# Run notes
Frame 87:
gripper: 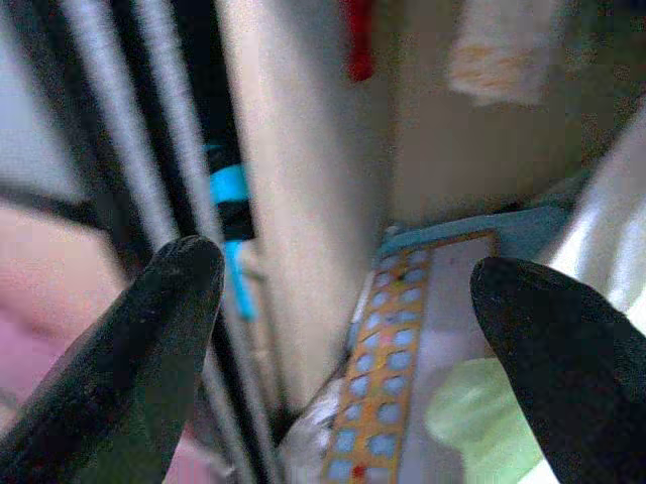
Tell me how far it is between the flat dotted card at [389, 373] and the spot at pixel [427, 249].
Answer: 23.0 cm
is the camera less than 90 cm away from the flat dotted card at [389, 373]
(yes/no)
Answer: yes
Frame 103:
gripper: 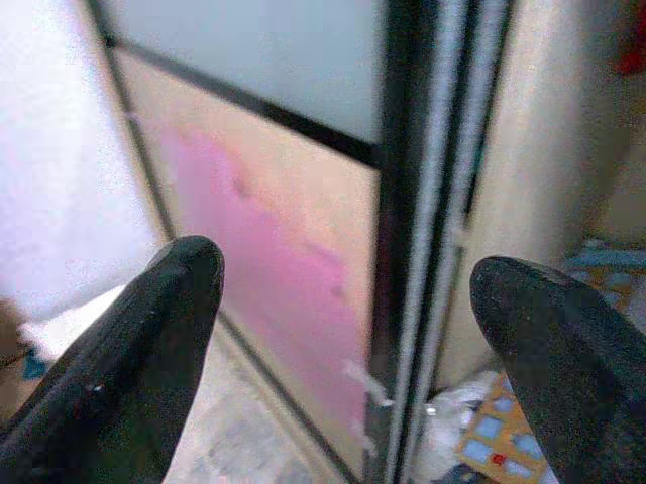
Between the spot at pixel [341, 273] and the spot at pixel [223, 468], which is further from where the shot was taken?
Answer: the spot at pixel [223, 468]
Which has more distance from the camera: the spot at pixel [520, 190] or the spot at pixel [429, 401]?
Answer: the spot at pixel [429, 401]
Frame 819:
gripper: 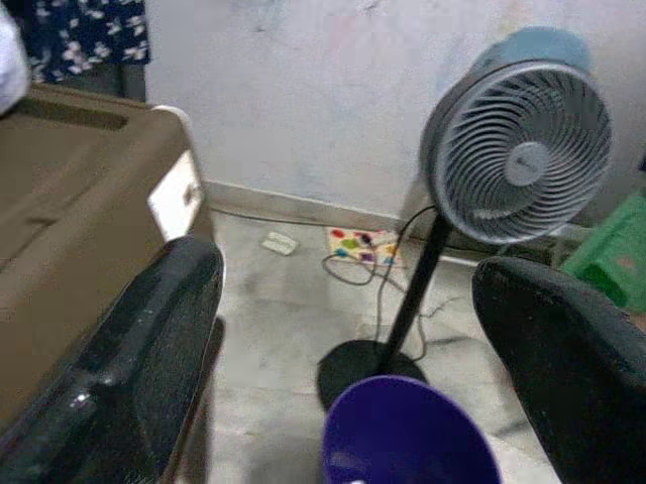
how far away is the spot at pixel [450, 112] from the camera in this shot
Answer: 53.9 cm
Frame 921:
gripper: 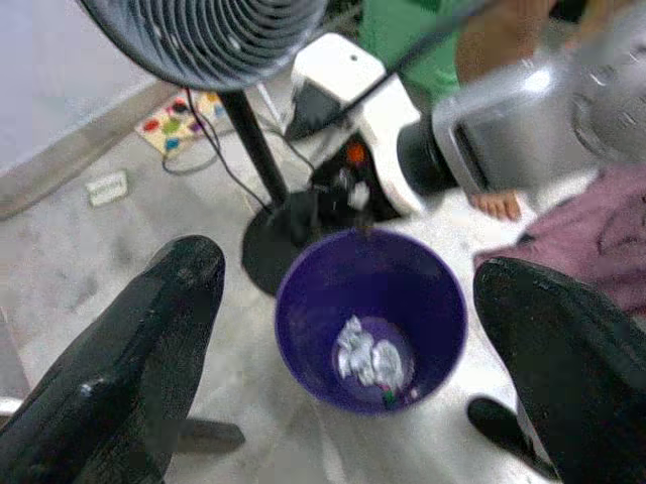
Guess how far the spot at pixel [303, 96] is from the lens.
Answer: 25.1 cm
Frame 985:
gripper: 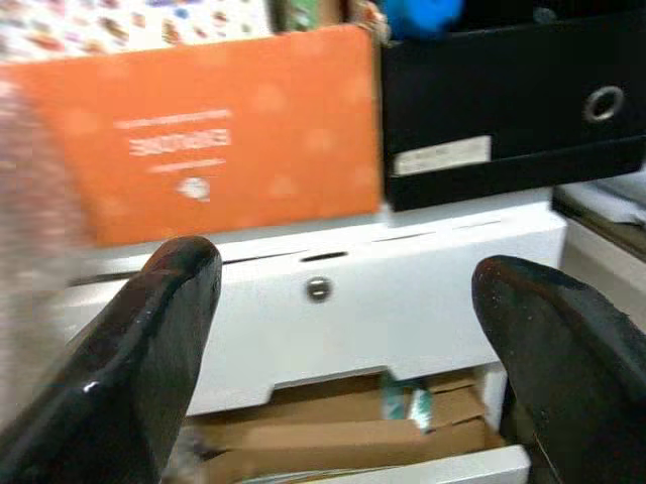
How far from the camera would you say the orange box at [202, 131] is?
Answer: 27.5 cm
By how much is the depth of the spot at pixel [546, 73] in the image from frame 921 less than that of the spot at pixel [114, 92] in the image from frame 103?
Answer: 72.8 cm
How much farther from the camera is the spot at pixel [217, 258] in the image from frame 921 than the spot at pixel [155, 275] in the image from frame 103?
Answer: 2.3 cm
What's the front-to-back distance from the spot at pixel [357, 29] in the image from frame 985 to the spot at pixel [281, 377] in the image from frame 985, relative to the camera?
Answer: 11.9 cm
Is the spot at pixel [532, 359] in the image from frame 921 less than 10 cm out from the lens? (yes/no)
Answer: yes
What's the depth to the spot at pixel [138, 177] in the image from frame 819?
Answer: 28.2 cm
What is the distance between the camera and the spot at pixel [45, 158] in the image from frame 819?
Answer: 28.8 cm
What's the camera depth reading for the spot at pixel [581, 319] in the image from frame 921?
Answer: 6.9 cm
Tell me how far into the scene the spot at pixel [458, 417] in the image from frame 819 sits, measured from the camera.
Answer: 67.4 cm
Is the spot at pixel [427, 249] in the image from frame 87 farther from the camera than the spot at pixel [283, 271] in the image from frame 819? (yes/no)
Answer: no
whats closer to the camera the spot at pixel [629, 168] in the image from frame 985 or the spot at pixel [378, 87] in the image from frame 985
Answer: the spot at pixel [378, 87] in the image from frame 985
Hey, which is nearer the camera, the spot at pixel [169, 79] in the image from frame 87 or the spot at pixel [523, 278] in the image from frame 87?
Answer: the spot at pixel [523, 278] in the image from frame 87
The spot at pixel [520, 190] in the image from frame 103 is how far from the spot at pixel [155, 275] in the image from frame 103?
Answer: 45.0 cm
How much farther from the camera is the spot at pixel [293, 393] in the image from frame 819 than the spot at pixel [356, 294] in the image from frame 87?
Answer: 28.6 cm
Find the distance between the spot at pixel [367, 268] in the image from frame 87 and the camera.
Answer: 69.1 cm
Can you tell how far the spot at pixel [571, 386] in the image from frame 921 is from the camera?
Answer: 7.0 cm
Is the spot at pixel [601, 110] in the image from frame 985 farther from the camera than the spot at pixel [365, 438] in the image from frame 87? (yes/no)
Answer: no
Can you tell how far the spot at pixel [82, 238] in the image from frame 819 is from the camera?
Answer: 21.8 cm
